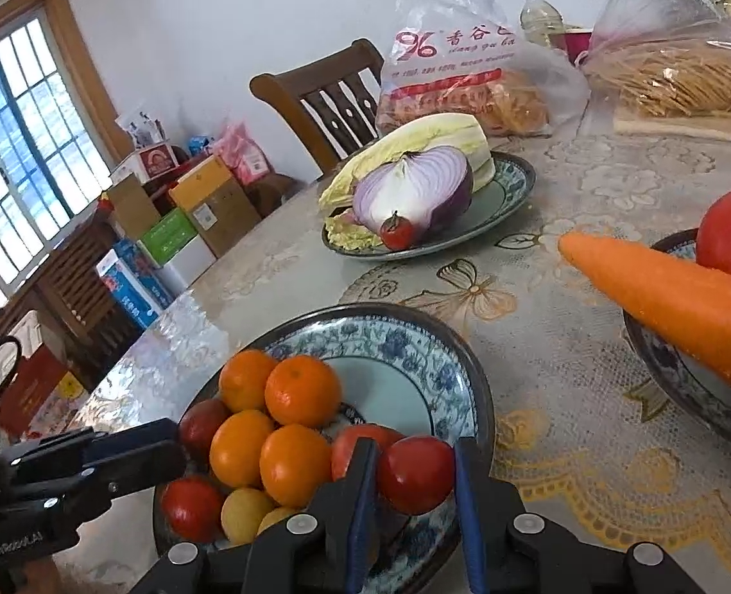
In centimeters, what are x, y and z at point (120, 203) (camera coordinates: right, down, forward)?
(-106.5, -42.9, 144.0)

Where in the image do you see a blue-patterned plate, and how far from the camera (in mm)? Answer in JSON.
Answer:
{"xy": [450, 360], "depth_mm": 167}

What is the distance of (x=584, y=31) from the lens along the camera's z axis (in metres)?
0.49

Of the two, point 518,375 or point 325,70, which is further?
point 325,70

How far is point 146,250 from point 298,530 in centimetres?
167.2

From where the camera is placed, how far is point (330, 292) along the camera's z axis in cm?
28.4

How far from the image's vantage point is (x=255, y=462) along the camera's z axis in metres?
0.15

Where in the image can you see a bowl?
(675, 360)

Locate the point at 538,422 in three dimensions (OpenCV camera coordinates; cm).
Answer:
(6.9, 5.0, 14.3)

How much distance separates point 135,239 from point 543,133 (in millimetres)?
1611

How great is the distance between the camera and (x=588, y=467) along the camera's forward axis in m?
0.12

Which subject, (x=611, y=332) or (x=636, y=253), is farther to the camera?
(x=611, y=332)

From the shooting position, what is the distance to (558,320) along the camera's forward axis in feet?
0.59

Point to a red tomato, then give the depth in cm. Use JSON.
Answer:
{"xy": [416, 474], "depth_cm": 10.3}

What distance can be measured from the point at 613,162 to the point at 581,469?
0.942 ft

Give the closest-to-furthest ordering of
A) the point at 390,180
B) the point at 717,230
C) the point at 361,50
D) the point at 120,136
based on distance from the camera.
1. the point at 717,230
2. the point at 390,180
3. the point at 361,50
4. the point at 120,136

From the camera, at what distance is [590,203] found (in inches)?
9.78

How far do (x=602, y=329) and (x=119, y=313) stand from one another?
78.88 inches

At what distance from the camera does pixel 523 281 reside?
0.21 m

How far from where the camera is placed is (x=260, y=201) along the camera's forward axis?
1736 mm
